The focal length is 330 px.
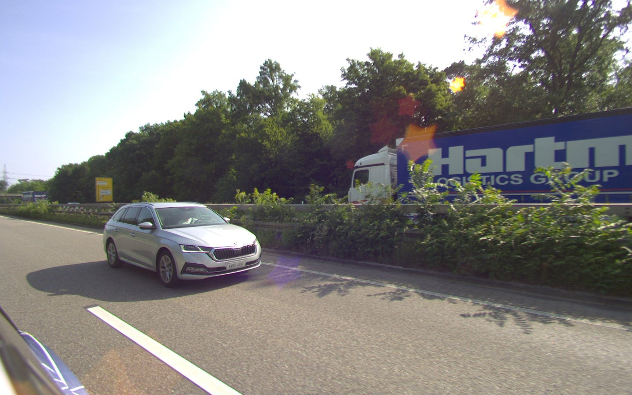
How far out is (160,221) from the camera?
866cm

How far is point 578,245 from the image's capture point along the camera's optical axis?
529 cm

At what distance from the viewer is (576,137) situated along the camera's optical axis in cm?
1052

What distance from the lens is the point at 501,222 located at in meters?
5.95

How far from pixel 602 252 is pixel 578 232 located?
0.69 metres

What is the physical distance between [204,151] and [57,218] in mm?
42539

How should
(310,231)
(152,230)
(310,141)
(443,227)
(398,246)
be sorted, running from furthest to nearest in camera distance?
(310,141) > (310,231) > (152,230) > (398,246) > (443,227)

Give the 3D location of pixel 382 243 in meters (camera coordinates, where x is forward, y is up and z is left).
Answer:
(7.19, -0.99, -1.57)

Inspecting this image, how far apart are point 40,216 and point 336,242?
32596mm

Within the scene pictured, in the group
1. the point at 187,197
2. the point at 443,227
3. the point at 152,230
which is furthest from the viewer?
the point at 187,197

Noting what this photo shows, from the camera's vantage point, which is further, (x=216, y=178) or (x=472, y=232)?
(x=216, y=178)

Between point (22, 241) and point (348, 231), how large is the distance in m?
13.8

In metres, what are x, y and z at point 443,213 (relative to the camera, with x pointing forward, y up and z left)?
(6.93, -0.34, -2.80)

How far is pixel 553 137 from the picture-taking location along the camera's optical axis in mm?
10895

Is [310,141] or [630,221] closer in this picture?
[630,221]

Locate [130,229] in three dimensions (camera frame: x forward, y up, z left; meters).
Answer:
(7.57, -0.75, 4.15)

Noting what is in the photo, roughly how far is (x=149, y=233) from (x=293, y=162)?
48.6 metres

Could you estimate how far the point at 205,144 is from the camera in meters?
63.0

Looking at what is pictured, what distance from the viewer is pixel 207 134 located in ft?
202

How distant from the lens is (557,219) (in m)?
5.30

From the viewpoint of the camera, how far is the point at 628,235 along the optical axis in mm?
4821

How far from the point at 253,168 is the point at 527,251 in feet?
151
